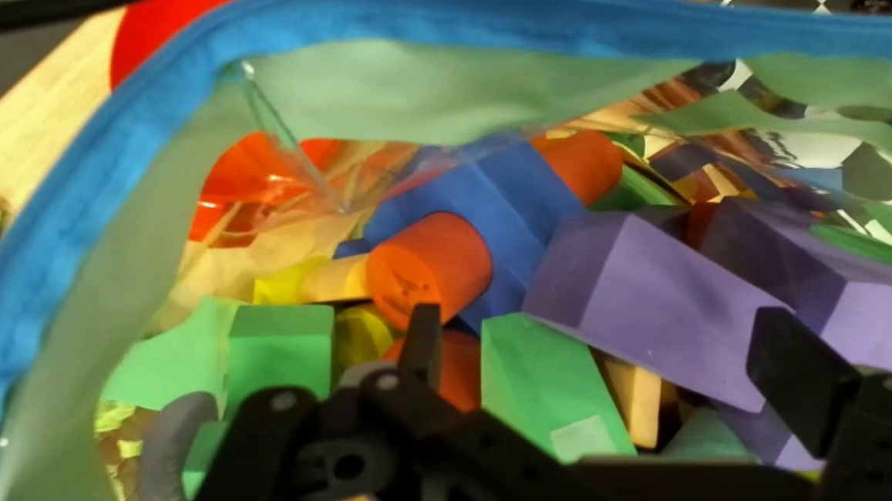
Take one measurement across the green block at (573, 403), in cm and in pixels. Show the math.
Actual span ~ 6.2 cm
Endpoints: (481, 339), (635, 447)
Span in the image = sqrt((635 - 481)**2 + (447 - 339)**2) = 188 px
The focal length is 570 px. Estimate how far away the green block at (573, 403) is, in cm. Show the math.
Depth = focal length * actual span / span in the image = 570 * 6.2 / 188 = 18.8 cm
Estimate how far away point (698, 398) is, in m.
0.220
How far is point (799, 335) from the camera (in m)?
0.138
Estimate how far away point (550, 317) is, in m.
0.170
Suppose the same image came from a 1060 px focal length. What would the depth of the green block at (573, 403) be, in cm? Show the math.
Depth = focal length * actual span / span in the image = 1060 * 6.2 / 188 = 35.0 cm
